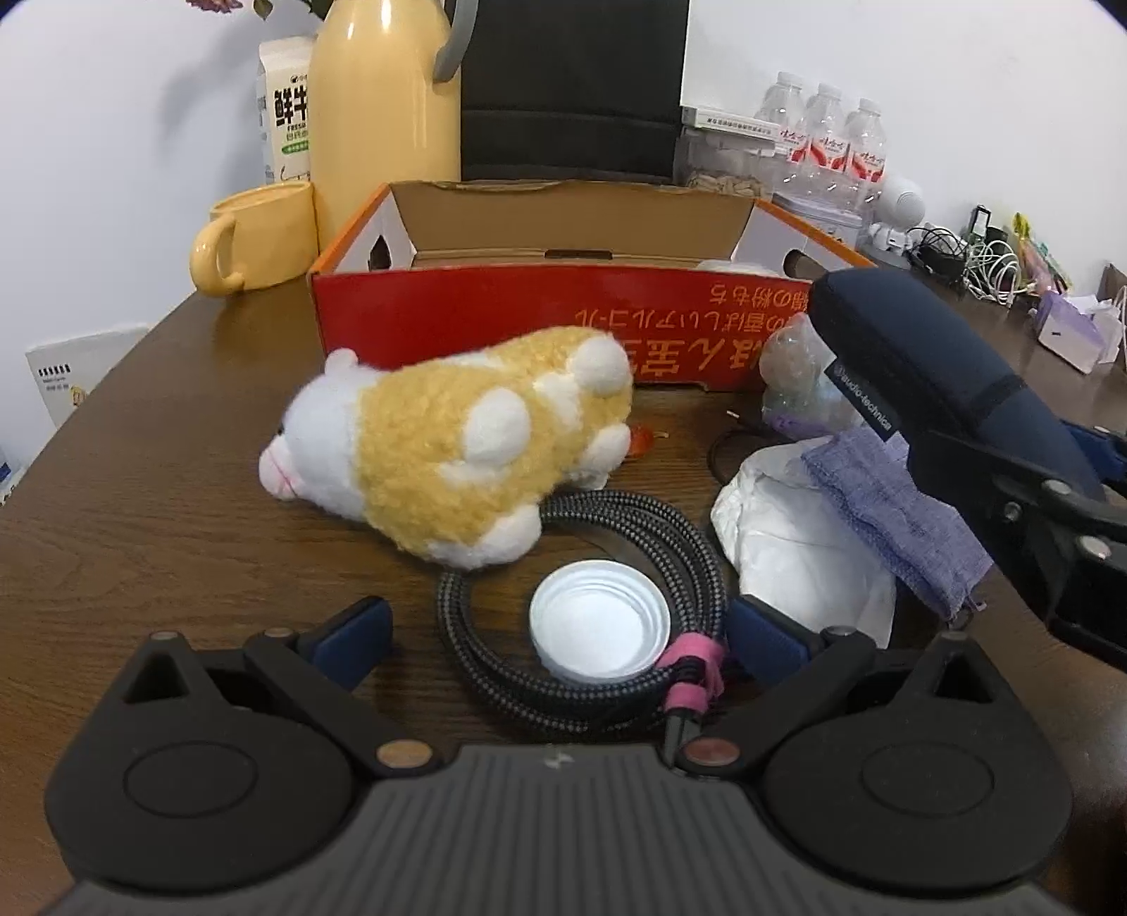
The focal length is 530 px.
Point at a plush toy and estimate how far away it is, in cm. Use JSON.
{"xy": [440, 453], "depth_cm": 12.9}
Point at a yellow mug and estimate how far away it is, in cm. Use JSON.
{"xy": [260, 237], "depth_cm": 34.9}
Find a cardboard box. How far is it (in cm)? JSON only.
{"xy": [432, 271], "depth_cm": 20.5}
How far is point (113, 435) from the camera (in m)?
0.225
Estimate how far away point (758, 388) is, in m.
0.277
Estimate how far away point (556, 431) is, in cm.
15.2
